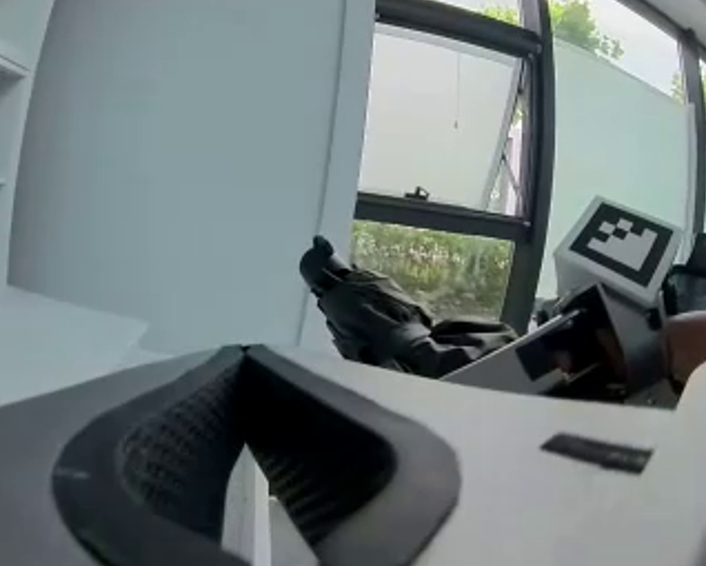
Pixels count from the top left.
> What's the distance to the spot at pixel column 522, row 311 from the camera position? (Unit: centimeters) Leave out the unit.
168.2
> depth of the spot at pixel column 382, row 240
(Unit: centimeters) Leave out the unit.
156.1
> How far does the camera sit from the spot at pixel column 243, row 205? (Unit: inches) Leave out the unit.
36.1
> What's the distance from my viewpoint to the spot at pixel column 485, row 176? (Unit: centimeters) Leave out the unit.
165.1
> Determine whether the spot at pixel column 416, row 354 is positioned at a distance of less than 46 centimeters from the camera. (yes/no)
yes
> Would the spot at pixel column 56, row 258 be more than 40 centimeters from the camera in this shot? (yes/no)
yes
